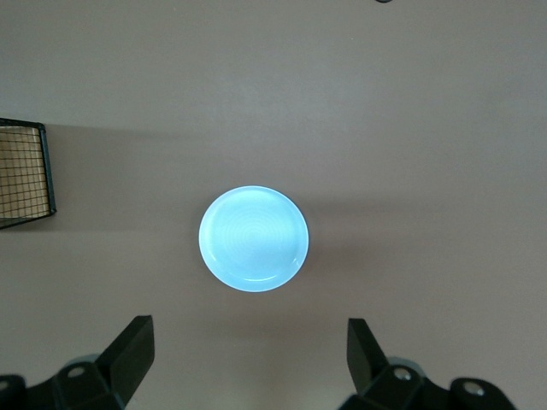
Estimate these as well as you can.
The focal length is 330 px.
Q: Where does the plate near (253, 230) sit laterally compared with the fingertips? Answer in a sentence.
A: Measured left/right from the fingertips, the plate near (253, 230) sits 2.4 cm to the left.
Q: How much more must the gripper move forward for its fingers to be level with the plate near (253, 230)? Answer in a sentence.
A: Measured along the approach axis, the fingertips are short of the plate near (253, 230) by 40.4 cm.
